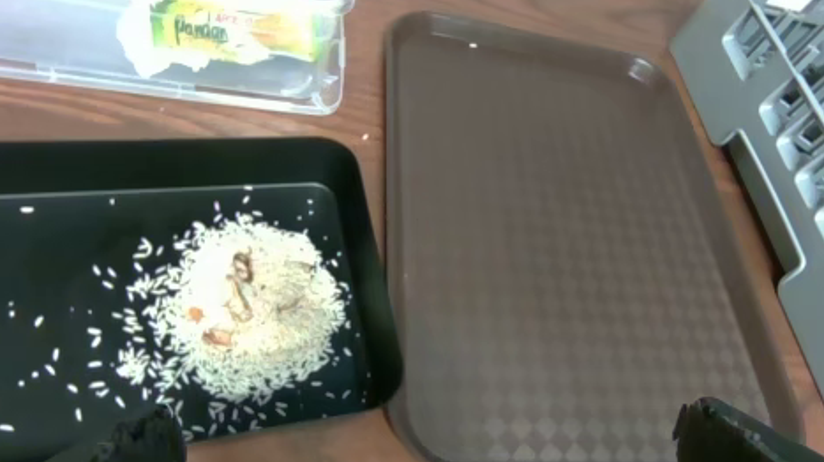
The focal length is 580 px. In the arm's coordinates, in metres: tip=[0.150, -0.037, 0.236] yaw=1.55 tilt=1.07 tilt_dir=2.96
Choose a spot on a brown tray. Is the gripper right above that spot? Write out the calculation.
Brown tray: at (581, 318)
Going straight down, the gripper lands: below the image
Gap right in the image ≈ 0.192 m
Gap up in the image ≈ 0.155 m
Image right, in the arm's axes = (cos(yaw), sin(yaw)) = (cos(1.55), sin(1.55)) = (0.021, 1.000)
Image up, in the arm's axes = (-sin(yaw), cos(yaw)) = (-1.000, 0.021)
Move = gap right * image right + gap up * image up = 0.192 * (0.021, 1.000) + 0.155 * (-1.000, 0.021) = (-0.151, 0.195) m
New position = tip + move = (0.150, -0.037) + (-0.151, 0.195) = (-0.001, 0.158) m
Distance to move = sqrt((-0.151)^2 + 0.195^2) = 0.247 m
Lined up (within 0.02 m)? 0.247 >= 0.02, so no
